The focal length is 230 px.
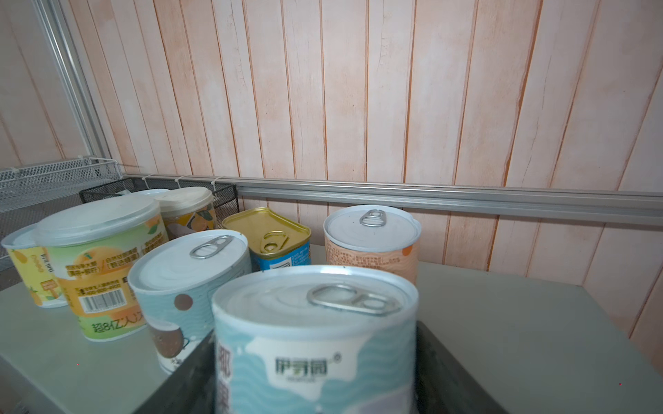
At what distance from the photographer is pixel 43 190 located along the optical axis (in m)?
0.471

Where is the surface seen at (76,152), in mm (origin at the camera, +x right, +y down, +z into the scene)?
(-614, -120, 597)

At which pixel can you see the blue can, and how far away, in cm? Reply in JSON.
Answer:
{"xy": [316, 351], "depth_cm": 5.4}

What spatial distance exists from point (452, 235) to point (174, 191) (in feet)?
1.378

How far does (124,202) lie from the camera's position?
0.195 meters

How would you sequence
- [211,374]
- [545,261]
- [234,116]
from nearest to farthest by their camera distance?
[211,374] < [545,261] < [234,116]

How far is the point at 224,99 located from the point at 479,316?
0.516 meters

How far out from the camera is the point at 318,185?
422mm

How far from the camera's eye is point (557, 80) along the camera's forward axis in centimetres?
29.1

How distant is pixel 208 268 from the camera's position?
14.7 cm

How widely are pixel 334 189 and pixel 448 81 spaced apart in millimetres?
228

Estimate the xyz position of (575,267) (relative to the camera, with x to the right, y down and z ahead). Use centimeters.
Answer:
(38.4, 9.0, 34.1)

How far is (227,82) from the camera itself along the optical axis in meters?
0.463

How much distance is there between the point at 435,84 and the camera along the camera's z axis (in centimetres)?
34.1

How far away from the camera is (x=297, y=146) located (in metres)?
0.454

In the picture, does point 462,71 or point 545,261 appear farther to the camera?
point 545,261

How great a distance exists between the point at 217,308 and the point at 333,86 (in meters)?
0.396

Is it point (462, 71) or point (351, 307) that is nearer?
point (351, 307)
